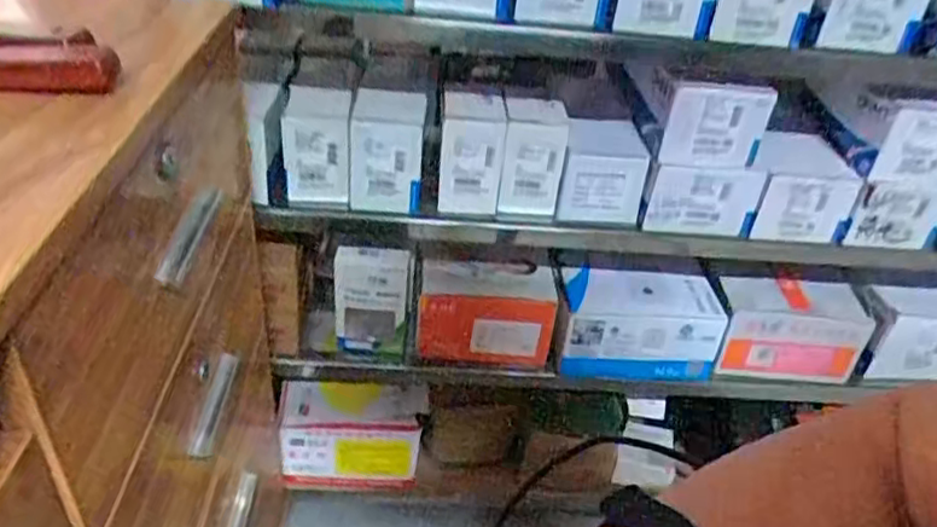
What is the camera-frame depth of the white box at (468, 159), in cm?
77.0
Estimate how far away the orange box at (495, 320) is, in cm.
90.4
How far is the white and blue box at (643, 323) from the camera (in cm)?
90.9
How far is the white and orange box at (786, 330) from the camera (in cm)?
92.4
